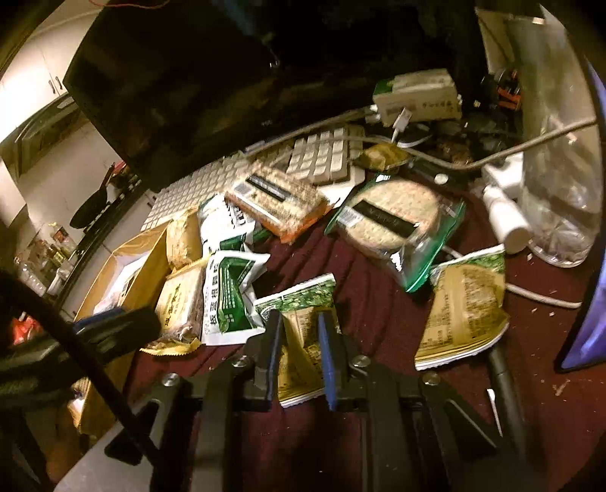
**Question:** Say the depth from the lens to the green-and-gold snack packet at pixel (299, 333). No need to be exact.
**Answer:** Its depth is about 12 cm.

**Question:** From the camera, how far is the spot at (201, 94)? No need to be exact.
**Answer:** It's about 28 cm away.

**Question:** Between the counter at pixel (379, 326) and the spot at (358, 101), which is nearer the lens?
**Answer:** Looks like the counter at pixel (379, 326).

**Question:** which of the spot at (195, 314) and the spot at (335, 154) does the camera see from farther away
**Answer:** The spot at (335, 154), it's more distant.

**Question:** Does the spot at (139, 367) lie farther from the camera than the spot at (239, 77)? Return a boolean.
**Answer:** False

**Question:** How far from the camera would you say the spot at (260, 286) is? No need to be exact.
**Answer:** Approximately 19 cm.

